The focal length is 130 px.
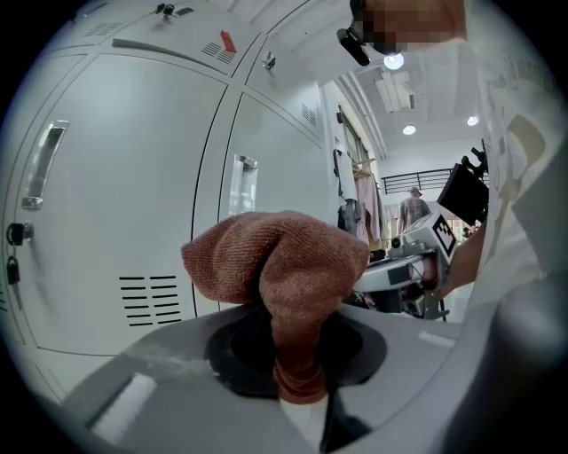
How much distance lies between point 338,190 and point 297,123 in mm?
664

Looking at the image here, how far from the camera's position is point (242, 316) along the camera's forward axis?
0.218 feet

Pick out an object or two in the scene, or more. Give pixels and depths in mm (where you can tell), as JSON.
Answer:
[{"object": "recessed handle", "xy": [44, 163]}, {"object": "cloth", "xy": [285, 265], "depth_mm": 63}]

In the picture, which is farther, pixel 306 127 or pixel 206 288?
pixel 306 127

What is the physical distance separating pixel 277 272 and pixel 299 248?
16mm

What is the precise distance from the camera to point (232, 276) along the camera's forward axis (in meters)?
0.065

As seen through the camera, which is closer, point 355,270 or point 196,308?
point 355,270

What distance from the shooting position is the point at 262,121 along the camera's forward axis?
0.212m

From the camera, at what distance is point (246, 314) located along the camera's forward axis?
0.068m

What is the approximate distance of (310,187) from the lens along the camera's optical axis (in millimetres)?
309

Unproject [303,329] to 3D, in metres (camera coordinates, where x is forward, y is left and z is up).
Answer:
(0.058, -0.008, -0.050)

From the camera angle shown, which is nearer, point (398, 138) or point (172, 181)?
point (172, 181)

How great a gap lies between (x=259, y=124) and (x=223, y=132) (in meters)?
0.081

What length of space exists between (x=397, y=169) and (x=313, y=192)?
601.1 cm

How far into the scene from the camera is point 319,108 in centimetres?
39.6

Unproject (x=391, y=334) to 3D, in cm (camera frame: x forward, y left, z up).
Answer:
(4.4, -5.0, -5.1)

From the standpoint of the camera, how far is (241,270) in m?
0.065

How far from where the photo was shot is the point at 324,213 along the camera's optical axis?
350 millimetres
